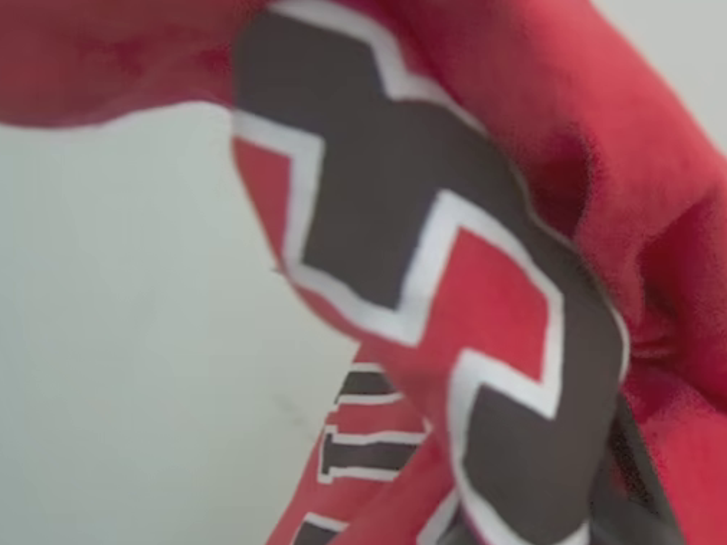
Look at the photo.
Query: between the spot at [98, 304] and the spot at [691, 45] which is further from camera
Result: the spot at [98, 304]
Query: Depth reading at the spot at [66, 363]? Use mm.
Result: 486 mm
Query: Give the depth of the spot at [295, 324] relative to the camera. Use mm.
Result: 452 mm
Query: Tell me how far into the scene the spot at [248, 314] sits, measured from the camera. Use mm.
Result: 456 mm
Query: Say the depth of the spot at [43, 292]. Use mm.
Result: 475 mm
